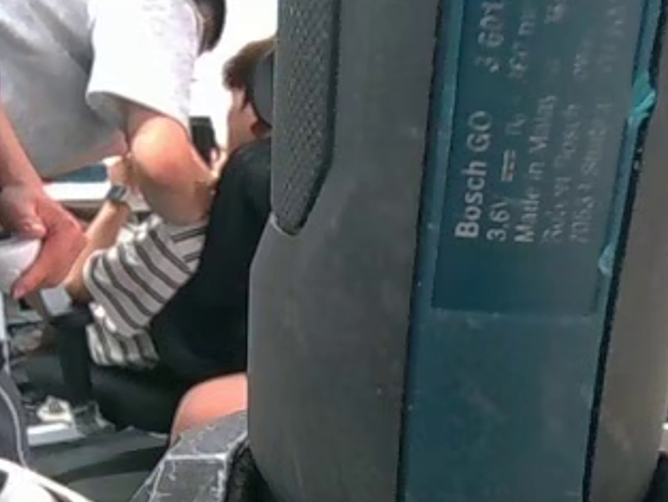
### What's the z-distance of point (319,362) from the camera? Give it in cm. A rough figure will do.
7 cm

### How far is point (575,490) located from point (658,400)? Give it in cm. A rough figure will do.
1 cm

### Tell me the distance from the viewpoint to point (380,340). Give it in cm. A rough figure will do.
6 cm

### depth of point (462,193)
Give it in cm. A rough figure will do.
6 cm

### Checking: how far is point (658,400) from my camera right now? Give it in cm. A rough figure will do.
7 cm

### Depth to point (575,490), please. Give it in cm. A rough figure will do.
7 cm

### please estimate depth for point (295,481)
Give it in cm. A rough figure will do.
7 cm

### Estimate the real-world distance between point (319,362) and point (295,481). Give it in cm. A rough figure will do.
1 cm

